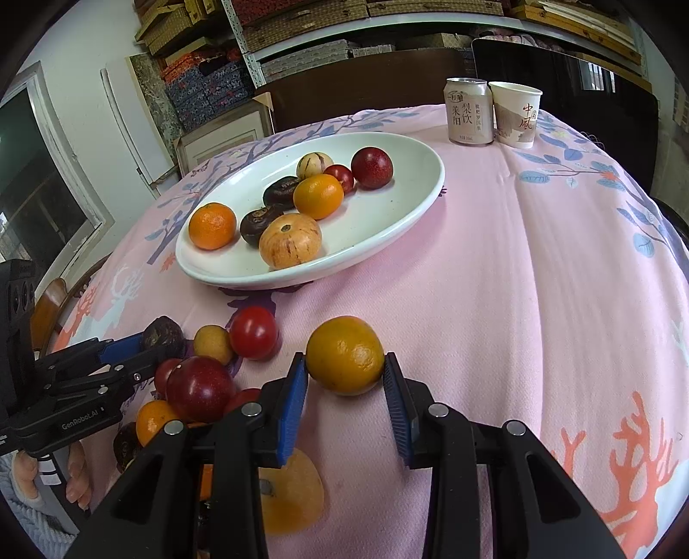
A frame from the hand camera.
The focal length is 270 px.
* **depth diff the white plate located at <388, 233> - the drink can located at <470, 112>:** -9.9 cm
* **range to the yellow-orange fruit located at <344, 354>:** 10.7 cm
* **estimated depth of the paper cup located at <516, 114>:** 21.5 cm
